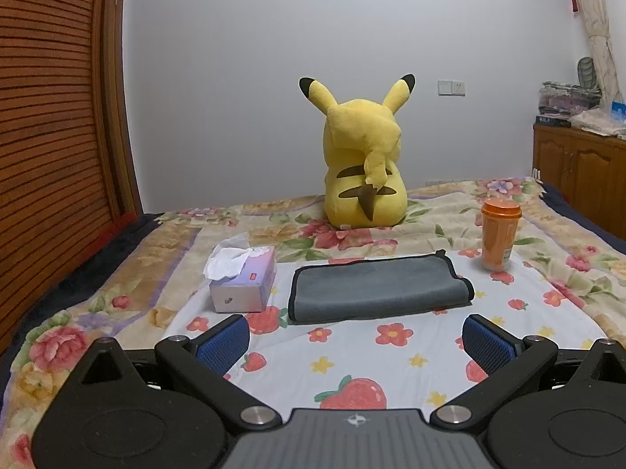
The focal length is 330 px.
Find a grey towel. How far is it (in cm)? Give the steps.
Position in the image: (378, 289)
Edges: (288, 298), (465, 278)
Size in the image = √((465 - 288)² + (298 - 278)²) = 178 px
Physical size ≈ 30.3 cm
Distance from the camera = focal length × physical size / size in the image = 330 × 30.3 / 178 = 56.2 cm
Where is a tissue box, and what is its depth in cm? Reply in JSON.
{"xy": [244, 278], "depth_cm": 52.4}
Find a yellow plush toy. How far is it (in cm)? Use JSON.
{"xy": [364, 172], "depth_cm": 88.0}
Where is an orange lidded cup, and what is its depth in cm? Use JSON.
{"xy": [500, 235], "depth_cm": 59.3}
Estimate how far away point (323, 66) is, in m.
1.652
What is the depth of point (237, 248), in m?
0.608
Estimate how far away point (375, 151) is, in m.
0.828
